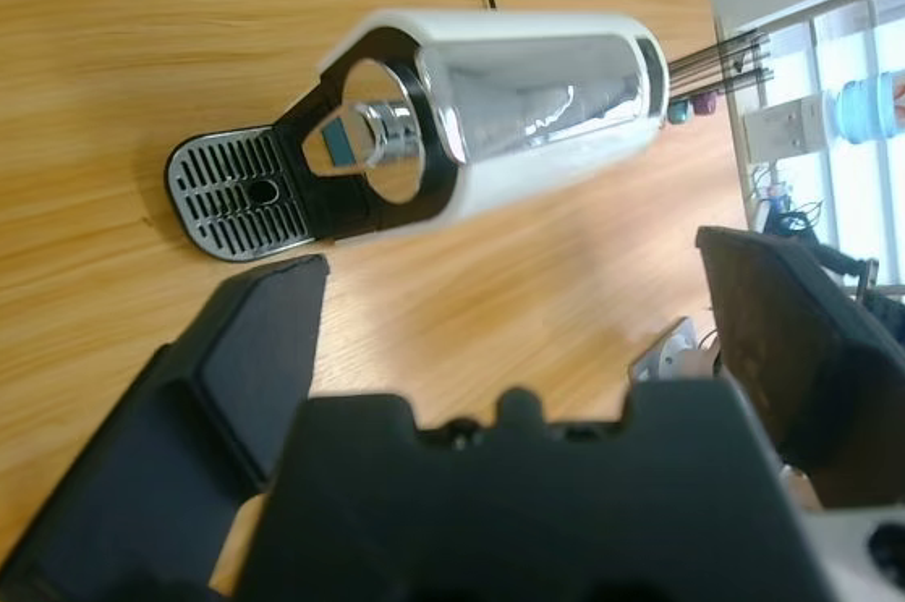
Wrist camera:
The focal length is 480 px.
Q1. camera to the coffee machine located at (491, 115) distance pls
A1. The coffee machine located at (491, 115) sits about 22.0 cm away.

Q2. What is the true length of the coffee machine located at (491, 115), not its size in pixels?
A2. around 32.2 cm

